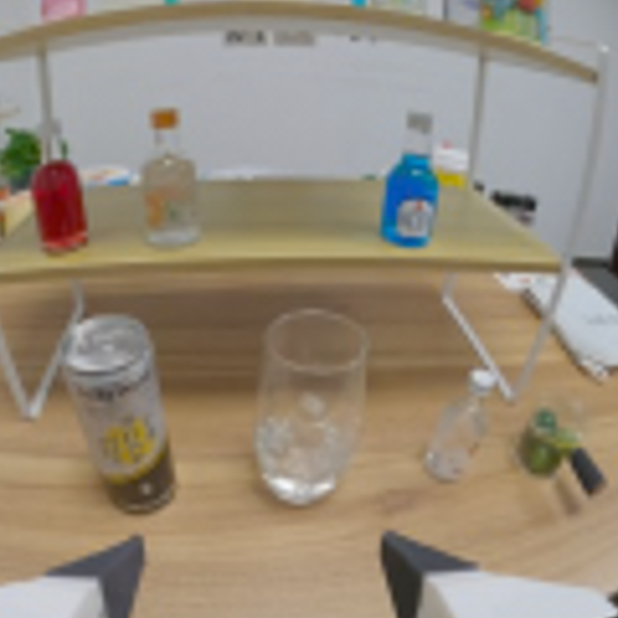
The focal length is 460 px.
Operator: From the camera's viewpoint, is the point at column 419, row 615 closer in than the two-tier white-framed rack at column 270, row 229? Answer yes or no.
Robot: yes
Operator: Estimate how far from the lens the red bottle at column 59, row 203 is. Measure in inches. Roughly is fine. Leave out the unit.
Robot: 11
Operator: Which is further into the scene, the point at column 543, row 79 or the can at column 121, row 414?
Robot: point at column 543, row 79
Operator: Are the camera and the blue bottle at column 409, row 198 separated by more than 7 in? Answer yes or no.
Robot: yes
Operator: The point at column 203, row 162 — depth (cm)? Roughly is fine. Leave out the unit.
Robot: 199
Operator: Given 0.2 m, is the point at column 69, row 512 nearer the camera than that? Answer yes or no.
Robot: no
